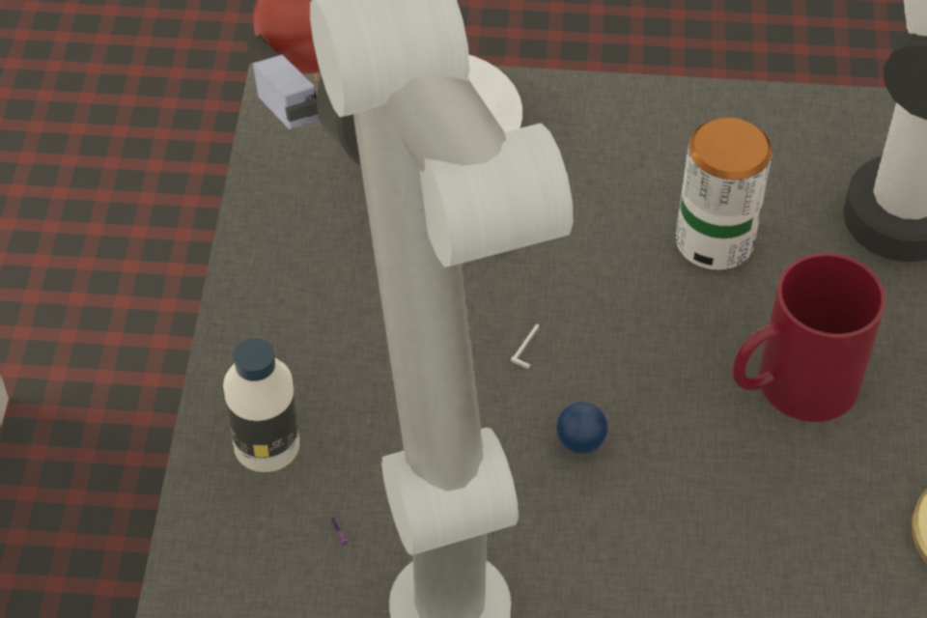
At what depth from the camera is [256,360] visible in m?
1.37

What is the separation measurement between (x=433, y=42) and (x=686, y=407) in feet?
1.83

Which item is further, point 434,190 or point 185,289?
point 185,289

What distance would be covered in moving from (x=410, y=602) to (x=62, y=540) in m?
0.88

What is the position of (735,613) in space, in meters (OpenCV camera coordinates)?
(0.199, 0.223, 1.376)

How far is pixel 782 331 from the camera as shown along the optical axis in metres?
1.42

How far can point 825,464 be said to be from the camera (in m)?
1.46

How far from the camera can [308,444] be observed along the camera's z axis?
1.47 metres

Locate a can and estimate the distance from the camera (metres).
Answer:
(722, 193), 1.492 metres

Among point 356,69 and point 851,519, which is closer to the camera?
point 356,69

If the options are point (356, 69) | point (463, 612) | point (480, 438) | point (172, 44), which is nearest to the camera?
point (356, 69)

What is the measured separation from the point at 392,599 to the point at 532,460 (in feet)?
0.58

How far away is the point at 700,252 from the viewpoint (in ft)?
5.10

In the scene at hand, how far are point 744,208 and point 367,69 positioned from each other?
1.880 ft

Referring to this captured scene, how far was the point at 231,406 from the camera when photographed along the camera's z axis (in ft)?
4.58

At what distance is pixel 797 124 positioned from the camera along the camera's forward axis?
1675 millimetres

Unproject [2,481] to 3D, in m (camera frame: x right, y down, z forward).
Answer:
(-0.530, 0.198, 2.164)

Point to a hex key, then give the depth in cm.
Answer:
[523, 347], 151.9 cm

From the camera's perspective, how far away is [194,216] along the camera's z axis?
240.8 centimetres
